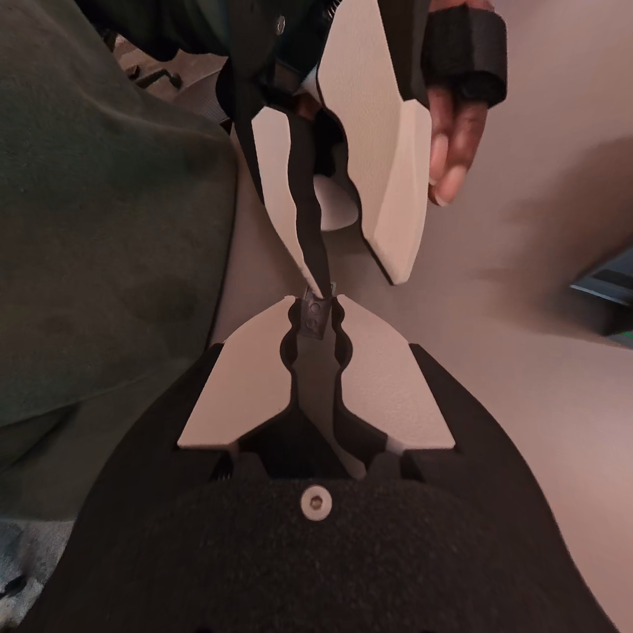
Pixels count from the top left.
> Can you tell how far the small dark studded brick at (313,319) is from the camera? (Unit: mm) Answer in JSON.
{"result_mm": 144}
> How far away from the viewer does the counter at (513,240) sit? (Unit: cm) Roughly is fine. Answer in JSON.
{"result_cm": 16}
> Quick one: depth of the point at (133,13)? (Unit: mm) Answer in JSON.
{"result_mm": 223}
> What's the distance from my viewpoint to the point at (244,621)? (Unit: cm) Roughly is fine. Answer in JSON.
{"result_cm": 4}
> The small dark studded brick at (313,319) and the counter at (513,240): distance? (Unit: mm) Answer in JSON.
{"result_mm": 129}
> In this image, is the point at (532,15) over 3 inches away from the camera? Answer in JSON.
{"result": true}
